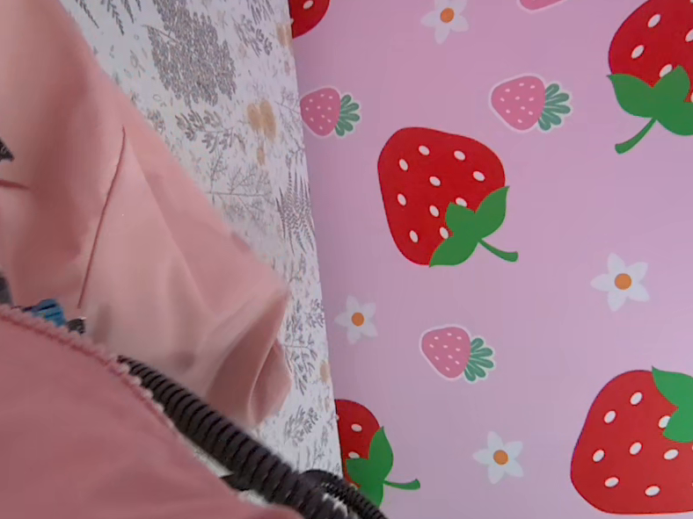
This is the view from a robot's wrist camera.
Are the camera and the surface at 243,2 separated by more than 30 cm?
Yes.
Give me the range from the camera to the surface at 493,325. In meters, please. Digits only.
0.775
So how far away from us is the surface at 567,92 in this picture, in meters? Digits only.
0.753
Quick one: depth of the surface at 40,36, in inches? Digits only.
10.7
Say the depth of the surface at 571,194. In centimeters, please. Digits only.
75.0
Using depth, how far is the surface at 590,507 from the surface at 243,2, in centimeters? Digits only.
69.4
